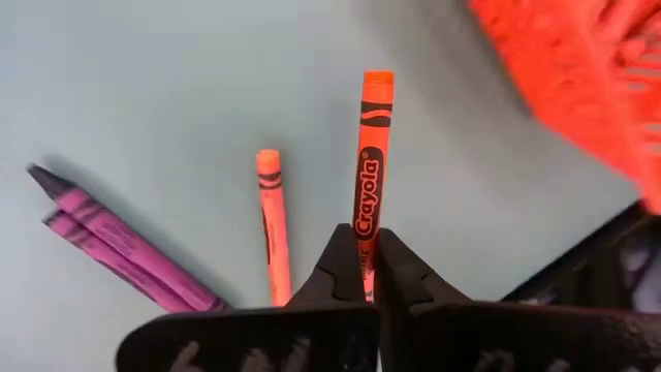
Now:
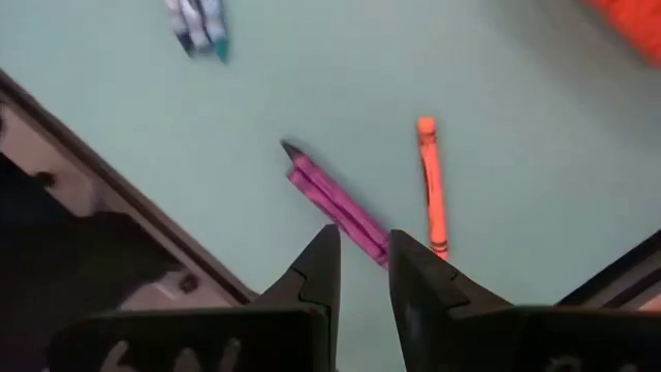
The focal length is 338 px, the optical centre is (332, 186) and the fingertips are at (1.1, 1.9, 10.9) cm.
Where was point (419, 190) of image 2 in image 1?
[258, 246]
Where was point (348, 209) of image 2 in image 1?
[155, 271]
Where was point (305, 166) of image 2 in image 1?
[79, 208]
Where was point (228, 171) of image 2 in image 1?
out of view
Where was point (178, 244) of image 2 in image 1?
out of view
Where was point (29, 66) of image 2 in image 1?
out of view
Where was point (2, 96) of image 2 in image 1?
out of view
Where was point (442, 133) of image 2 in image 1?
[291, 176]
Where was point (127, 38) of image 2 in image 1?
out of view
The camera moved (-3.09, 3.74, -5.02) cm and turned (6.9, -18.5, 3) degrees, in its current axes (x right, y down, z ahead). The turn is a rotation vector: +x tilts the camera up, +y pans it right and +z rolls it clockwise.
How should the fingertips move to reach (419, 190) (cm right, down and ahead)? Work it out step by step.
Match in image 1: (258, 246)
Lens distortion: small
With the camera's turn undone = (258, 246) rotated by (-6.9, 18.5, -3) degrees = (372, 289)
Parallax in y = 289 − 190 = 99 px
Pixels from centre = 289 − 186 = 103 px
Depth = (focal length × move down − pixels from centre × move ahead) / parallax = (338 × 3.74 − 103 × (-5.02)) / 99 = (1264.12 − (-517.06)) / 99 = 1781.18 / 99 = 18.0 cm
Right of the camera = (x − centre x) × depth / focal length = (419 − 332) × 18.0 / 338 = 4.6 cm
Down from the camera = (y − centre y) × depth / focal length = (190 − 186) × 18.0 / 338 = 0.2 cm
From the fingertips = (right, down, depth) − fingertips = (4.6, 0.2, 18.0) − (1.1, 1.9, 10.9) = (3.5, -1.7, 7.1) cm
Between the fingers? no
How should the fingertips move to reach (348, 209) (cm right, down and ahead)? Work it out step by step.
Match in image 1: (155, 271)
Lens distortion: small
With the camera's turn undone = (155, 271) rotated by (-6.9, 18.5, -3) degrees = (279, 311)
Parallax in y = 311 − 209 = 102 px
Pixels from centre = 311 − 186 = 125 px
Depth = (focal length × move down − pixels from centre × move ahead) / parallax = (338 × 3.74 − 125 × (-5.02)) / 102 = (1264.12 − (-627.5)) / 102 = 1891.62 / 102 = 18.5 cm
Right of the camera = (x − centre x) × depth / focal length = (348 − 332) × 18.5 / 338 = 0.9 cm
Down from the camera = (y − centre y) × depth / focal length = (209 − 186) × 18.5 / 338 = 1.3 cm
From the fingertips = (right, down, depth) − fingertips = (0.9, 1.3, 18.5) − (1.1, 1.9, 10.9) = (-0.2, -0.6, 7.6) cm
Between the fingers? no
